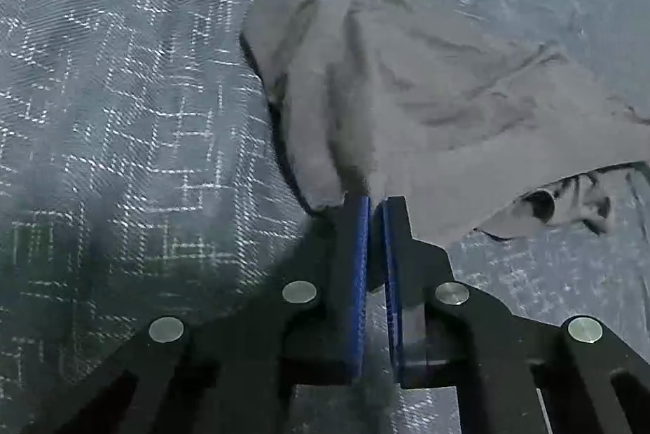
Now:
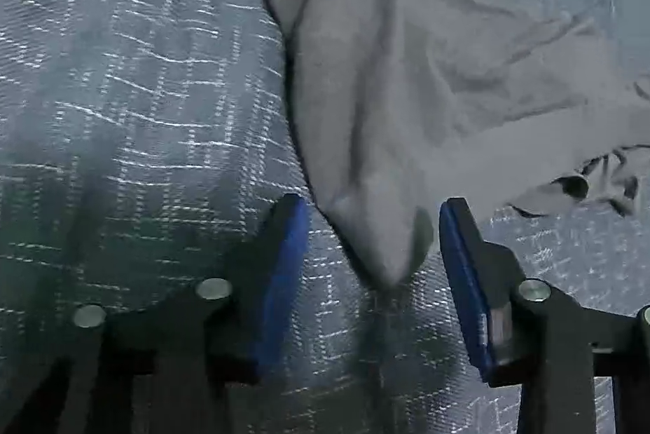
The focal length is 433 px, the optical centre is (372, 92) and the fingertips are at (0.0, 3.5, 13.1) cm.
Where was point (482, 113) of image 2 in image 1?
[457, 143]
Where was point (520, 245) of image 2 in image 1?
[493, 267]
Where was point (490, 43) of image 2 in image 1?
[460, 77]
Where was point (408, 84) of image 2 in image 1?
[384, 121]
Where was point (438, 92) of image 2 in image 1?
[413, 127]
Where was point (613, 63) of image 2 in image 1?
[584, 86]
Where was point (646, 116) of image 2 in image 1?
[623, 134]
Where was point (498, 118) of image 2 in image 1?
[473, 147]
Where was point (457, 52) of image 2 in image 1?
[428, 89]
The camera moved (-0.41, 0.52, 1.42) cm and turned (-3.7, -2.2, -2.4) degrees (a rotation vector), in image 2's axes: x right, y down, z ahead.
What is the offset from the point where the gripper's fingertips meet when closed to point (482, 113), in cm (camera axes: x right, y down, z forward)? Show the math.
In image 1: (457, 143)
Lens distortion: too large to triangulate
Depth ≈ 17.1 cm
Right of the camera = (x - centre x) · depth / focal length = (482 - 372) · 17.1 / 433 = 4.3 cm
Down from the camera = (y - centre y) · depth / focal length = (113 - 92) · 17.1 / 433 = 0.8 cm
From the fingertips = (right, down, depth) - fingertips = (4.3, 0.8, 17.1) - (0.0, 3.5, 13.1) = (4.3, -2.7, 4.0) cm
Between the fingers? no
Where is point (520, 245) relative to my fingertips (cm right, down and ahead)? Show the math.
In image 1: (493, 267)
Lens distortion: too large to triangulate
Depth ≈ 16.9 cm
Right of the camera ≈ 6.3 cm
Down from the camera ≈ 6.5 cm
From the fingertips = (right, down, depth) - fingertips = (6.3, 6.5, 16.9) - (0.0, 3.5, 13.1) = (6.3, 3.0, 3.8) cm
Between the fingers? no
